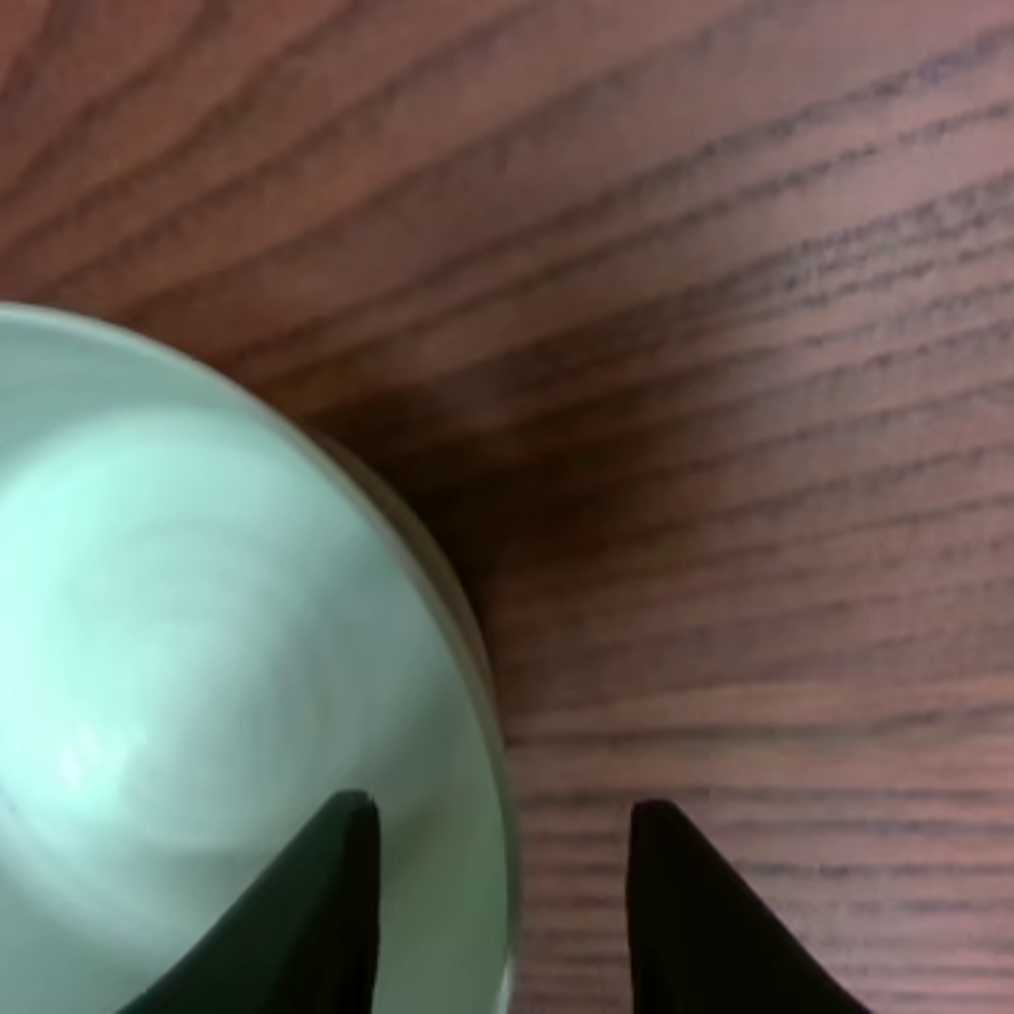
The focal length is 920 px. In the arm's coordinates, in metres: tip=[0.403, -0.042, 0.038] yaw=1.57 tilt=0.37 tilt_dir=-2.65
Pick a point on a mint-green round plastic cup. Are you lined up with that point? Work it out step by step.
Mint-green round plastic cup: pixel (35, 621)
Where the gripper would land: (558, 692)
Error right in the image ≈ -0.083 m
Error up in the image ≈ 0.008 m
Image right, in the arm's axes = (cos(yaw), sin(yaw)) = (cos(1.57), sin(1.57)) = (0.001, 1.000)
Image up, in the arm's axes = (-sin(yaw), cos(yaw)) = (-1.000, 0.001)
Move = error right * image right + error up * image up = -0.083 * (0.001, 1.000) + 0.008 * (-1.000, 0.001) = (-0.008, -0.083) m
New position = tip + move = (0.403, -0.042) + (-0.008, -0.083) = (0.395, -0.125) m
Distance to move = sqrt((-0.008)^2 + (-0.083)^2) = 0.083 m
Lined up (within 0.02 m)? 0.083 >= 0.02, so no
